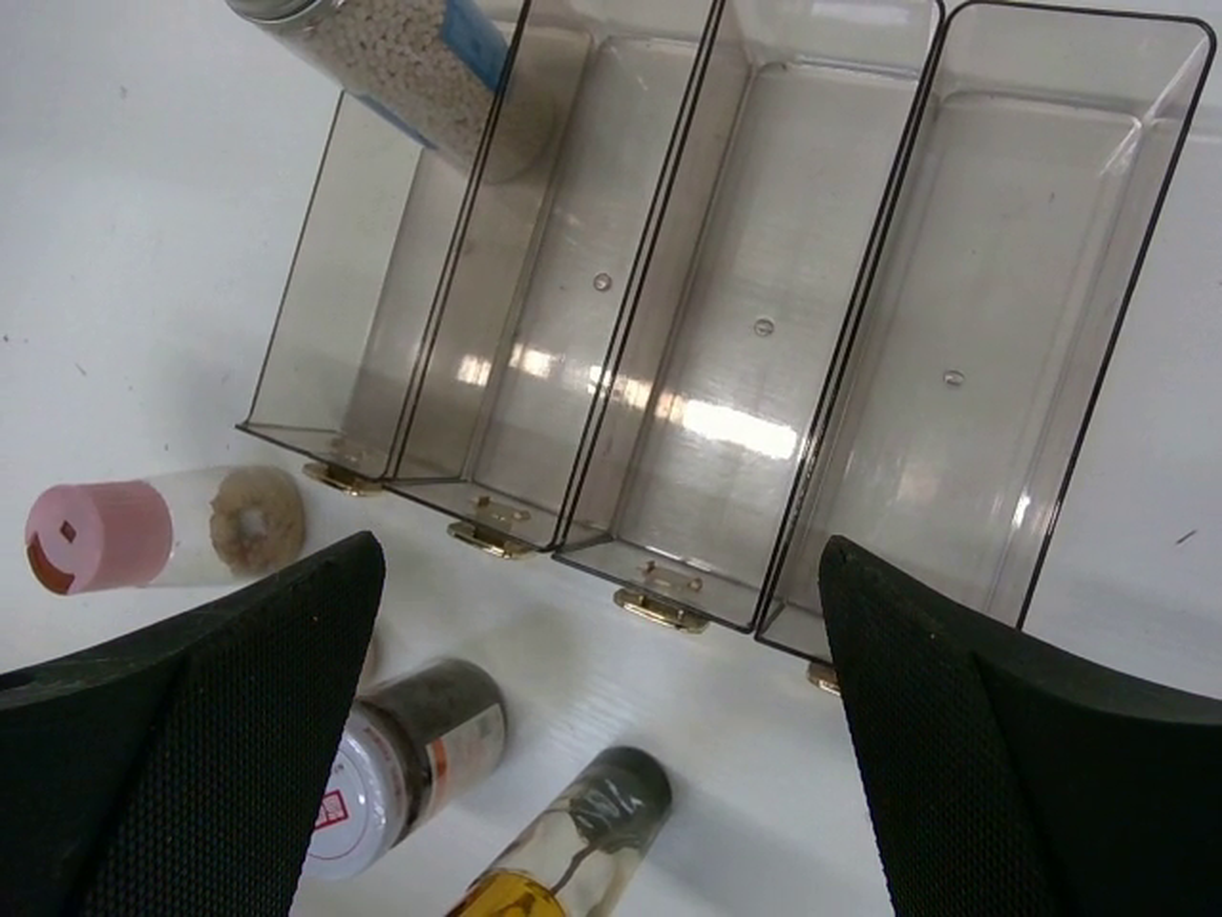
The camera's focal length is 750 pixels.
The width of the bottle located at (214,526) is five centimetres.
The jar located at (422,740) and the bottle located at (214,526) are fifteen centimetres apart.
